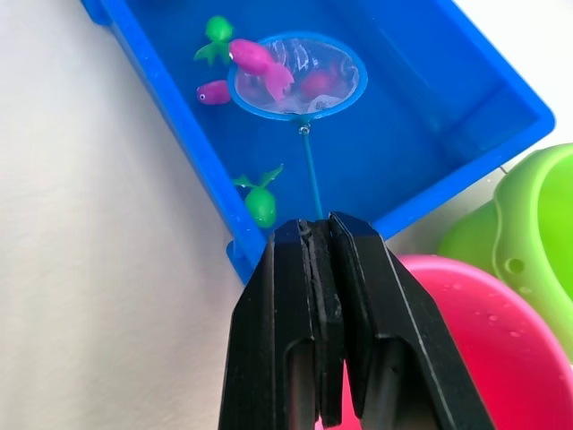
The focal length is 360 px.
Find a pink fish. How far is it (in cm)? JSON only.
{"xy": [252, 57], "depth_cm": 19.7}
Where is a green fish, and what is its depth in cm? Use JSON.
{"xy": [219, 30], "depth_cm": 24.1}
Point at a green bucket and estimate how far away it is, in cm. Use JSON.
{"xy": [516, 237], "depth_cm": 16.3}
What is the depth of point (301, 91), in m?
0.195
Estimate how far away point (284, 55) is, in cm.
20.2
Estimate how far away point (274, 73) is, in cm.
20.0
